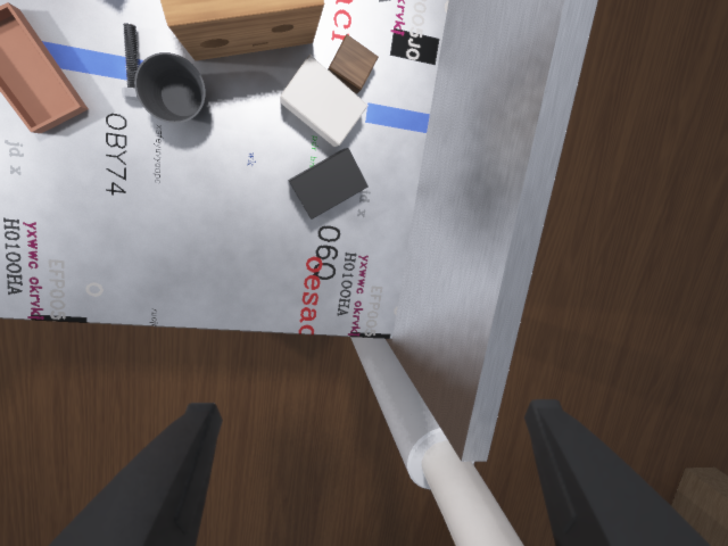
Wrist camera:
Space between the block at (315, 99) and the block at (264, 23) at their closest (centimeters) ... 1.6
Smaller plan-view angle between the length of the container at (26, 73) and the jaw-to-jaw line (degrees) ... 64
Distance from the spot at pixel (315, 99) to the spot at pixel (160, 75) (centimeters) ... 13.0
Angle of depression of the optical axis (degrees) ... 71
